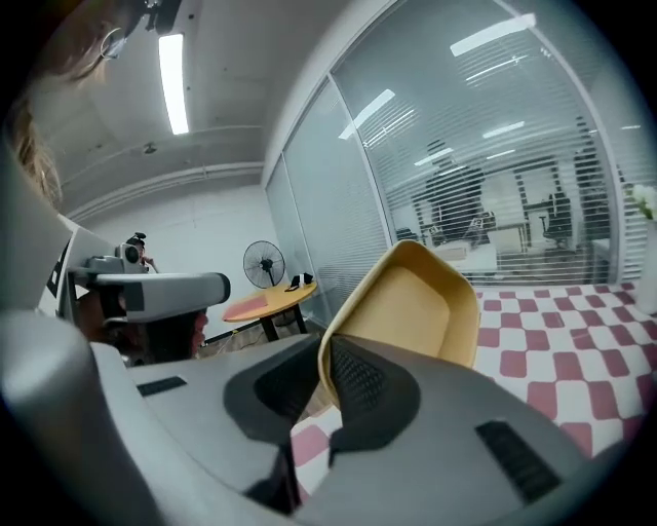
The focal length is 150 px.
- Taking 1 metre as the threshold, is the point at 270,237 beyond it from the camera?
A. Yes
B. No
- A
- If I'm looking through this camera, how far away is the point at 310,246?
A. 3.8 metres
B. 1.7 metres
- B
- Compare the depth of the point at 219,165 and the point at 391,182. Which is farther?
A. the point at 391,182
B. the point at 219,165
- B
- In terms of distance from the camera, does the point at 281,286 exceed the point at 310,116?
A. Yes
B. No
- A
